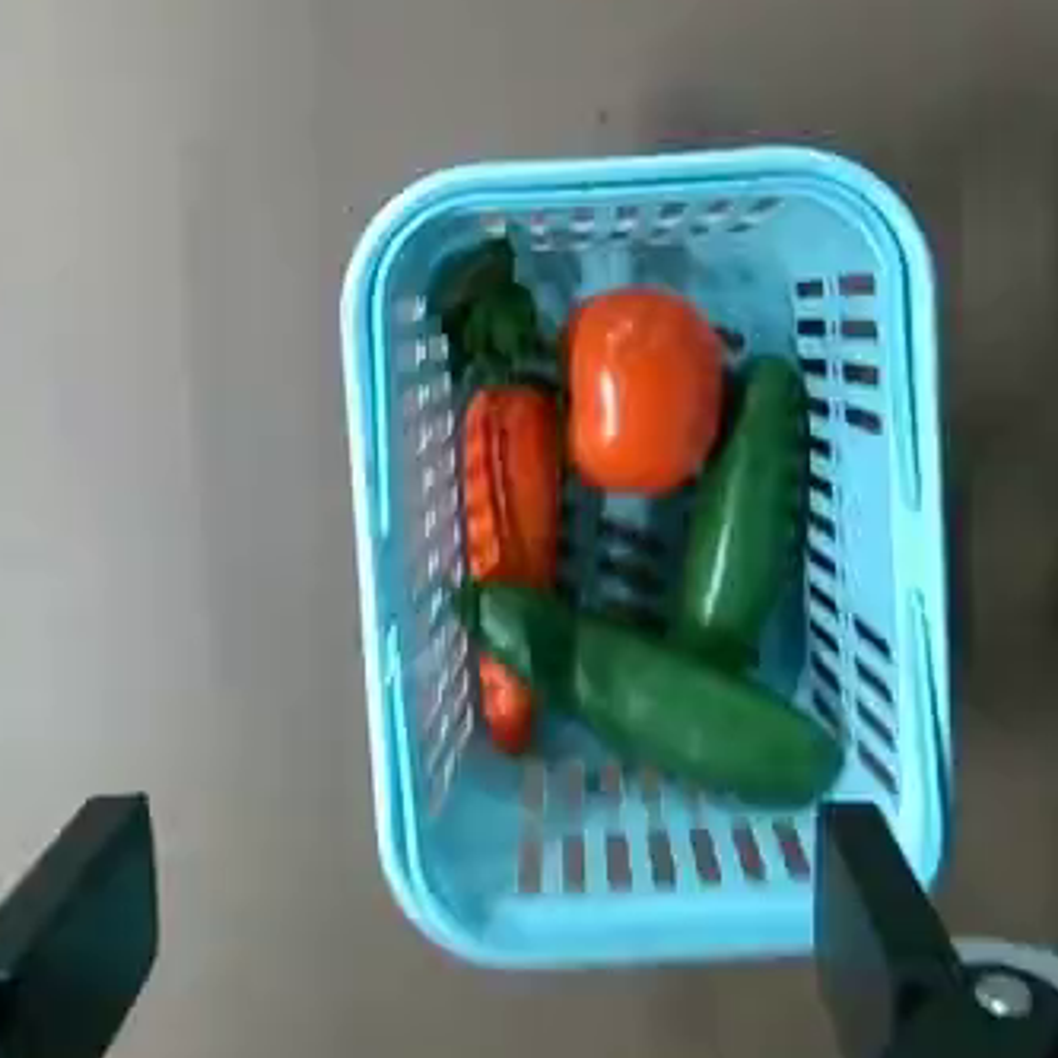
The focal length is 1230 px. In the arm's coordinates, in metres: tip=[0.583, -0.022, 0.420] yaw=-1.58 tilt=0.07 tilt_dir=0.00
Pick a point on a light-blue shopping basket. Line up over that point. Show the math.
Light-blue shopping basket: at (888, 417)
Spot straight below the gripper: (544, 478)
Gap right in the picture ≈ 0.123 m
Gap up in the picture ≈ 0.030 m
Picture right, in the arm's axes = (cos(yaw), sin(yaw)) = (cos(-1.58), sin(-1.58)) = (-0.009, -1.000)
Picture up, in the arm's axes = (-sin(yaw), cos(yaw)) = (1.000, -0.009)
Move = gap right * picture right + gap up * picture up = 0.123 * (-0.009, -1.000) + 0.030 * (1.000, -0.009) = (0.029, -0.123) m
Goal = tip + move = (0.583, -0.022) + (0.029, -0.123) = (0.612, -0.145) m
Length of the move = sqrt(0.029^2 + (-0.123)^2) = 0.126 m
Lined up before the move (within 0.02 m)? 0.126 >= 0.02, so no
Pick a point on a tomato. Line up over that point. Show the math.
Tomato: at (637, 386)
Spot straight below the gripper: (544, 478)
Gap right in the picture ≈ 0.038 m
Gap up in the picture ≈ 0.040 m
Picture right, in the arm's axes = (cos(yaw), sin(yaw)) = (cos(-1.58), sin(-1.58)) = (-0.009, -1.000)
Picture up, in the arm's axes = (-sin(yaw), cos(yaw)) = (1.000, -0.009)
Move = gap right * picture right + gap up * picture up = 0.038 * (-0.009, -1.000) + 0.040 * (1.000, -0.009) = (0.040, -0.038) m
Goal = tip + move = (0.583, -0.022) + (0.040, -0.038) = (0.623, -0.060) m
Length of the move = sqrt(0.040^2 + (-0.038)^2) = 0.055 m
Lined up before the move (within 0.02 m)? 0.055 >= 0.02, so no
